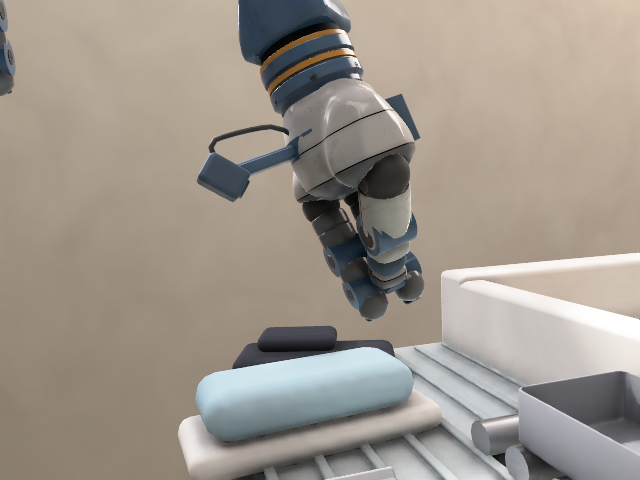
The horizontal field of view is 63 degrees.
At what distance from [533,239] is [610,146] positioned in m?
0.521

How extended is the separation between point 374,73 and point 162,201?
85.0 cm

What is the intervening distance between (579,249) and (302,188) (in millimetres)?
2090

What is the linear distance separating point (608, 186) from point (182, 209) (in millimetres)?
1706

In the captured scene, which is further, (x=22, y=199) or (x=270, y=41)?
(x=22, y=199)

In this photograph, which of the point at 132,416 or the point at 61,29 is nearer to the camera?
the point at 61,29

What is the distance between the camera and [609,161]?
84.16 inches

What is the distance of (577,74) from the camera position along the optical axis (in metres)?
2.062

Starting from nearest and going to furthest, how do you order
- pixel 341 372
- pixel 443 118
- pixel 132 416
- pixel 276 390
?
pixel 276 390 < pixel 341 372 < pixel 132 416 < pixel 443 118

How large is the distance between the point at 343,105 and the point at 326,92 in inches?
0.84

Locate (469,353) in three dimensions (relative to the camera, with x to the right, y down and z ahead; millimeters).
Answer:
(250, 190, 867)

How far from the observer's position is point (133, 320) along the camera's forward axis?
1657mm

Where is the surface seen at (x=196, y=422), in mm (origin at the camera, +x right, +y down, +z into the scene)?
(-140, 208, 590)

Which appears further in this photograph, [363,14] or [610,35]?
[610,35]

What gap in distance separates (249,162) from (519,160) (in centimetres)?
192.3

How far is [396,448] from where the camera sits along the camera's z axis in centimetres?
58.2

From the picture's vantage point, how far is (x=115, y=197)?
1.615m

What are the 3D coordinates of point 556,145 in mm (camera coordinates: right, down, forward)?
(938, -375, 2059)

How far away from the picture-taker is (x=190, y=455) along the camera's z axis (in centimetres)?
52.9

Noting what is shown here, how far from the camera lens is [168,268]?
167.6 cm

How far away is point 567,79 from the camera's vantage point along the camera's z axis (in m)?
2.051

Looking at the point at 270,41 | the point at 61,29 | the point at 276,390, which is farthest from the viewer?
the point at 61,29

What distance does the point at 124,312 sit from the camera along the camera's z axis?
5.406ft
